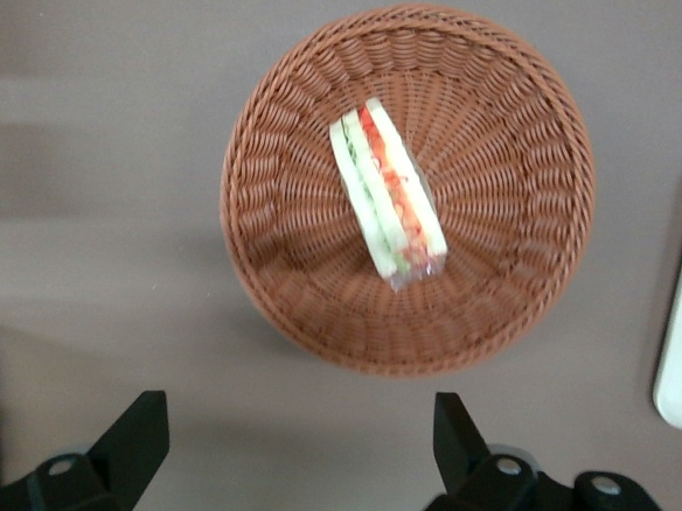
Q: Could you estimate how far the surface at (404, 496) is from the camera?
A: 0.476 metres.
Q: If I'm looking through this camera, how far away is the surface at (354, 341)?
A: 0.399 metres.
Q: Of the surface at (477, 60) and the surface at (88, 463), which lies nearer to the camera?
A: The surface at (88, 463).
Q: Let me know the depth of the surface at (437, 50).
A: 0.350 metres.
Q: What's the depth of the surface at (338, 25) in this frame?
A: 0.327 metres.
Q: Give me the depth of the surface at (213, 429).
A: 0.465 metres.
Q: how far away is the surface at (338, 25) from the surface at (437, 50)
A: 0.081 metres.
